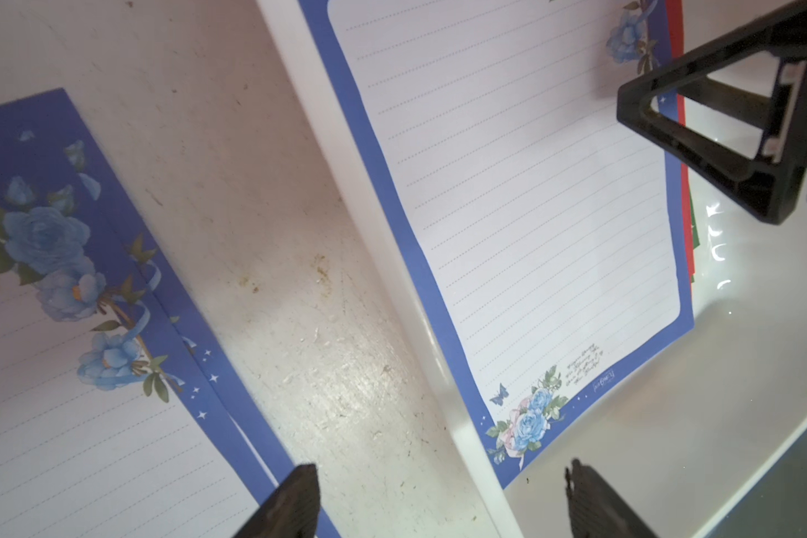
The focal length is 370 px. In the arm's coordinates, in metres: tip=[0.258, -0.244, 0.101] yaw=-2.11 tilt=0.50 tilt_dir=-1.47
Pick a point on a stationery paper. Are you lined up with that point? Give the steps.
Stationery paper: at (97, 455)
Going straight down, the gripper lands at: (366, 360)
Error right in the picture ≈ -0.101 m
Error up in the picture ≈ -0.020 m
Picture right, in the arm's axes = (cos(yaw), sin(yaw)) = (cos(-2.11), sin(-2.11)) = (-0.513, -0.858)
Picture up, in the arm's axes = (-sin(yaw), cos(yaw)) = (0.858, -0.513)
Move = error right × picture right + error up × picture up = -0.101 × (-0.513, -0.858) + (-0.020) × (0.858, -0.513) = (0.035, 0.097) m
Goal = tip + move = (0.258, -0.244) + (0.035, 0.097) = (0.293, -0.147) m
Distance to move = √(0.035² + 0.097²) = 0.103 m
Lined up (within 0.02 m)? 0.103 ≥ 0.02, so no
